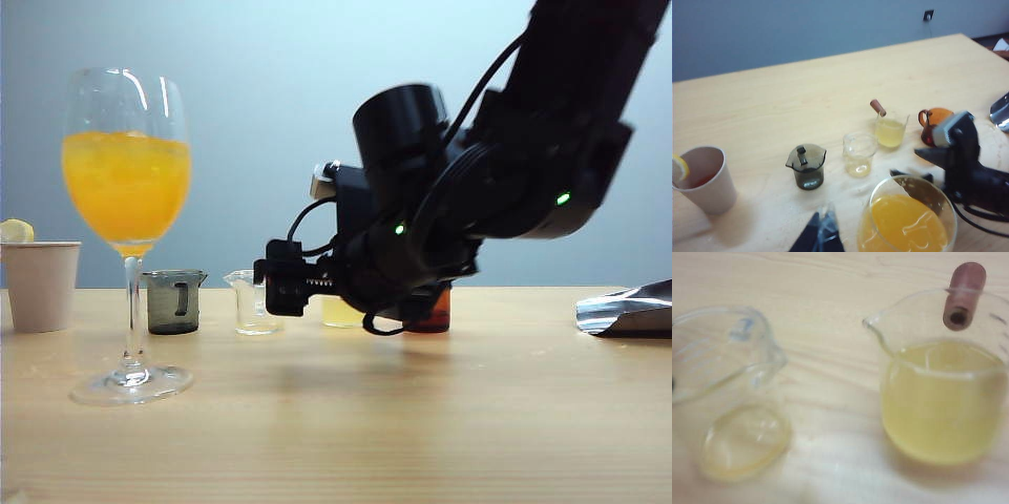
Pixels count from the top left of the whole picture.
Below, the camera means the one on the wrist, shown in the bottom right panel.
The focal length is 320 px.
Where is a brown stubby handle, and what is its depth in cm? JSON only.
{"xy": [964, 295], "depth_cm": 16.2}
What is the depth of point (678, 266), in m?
0.351
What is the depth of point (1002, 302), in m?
0.231
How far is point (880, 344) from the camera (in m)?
0.211
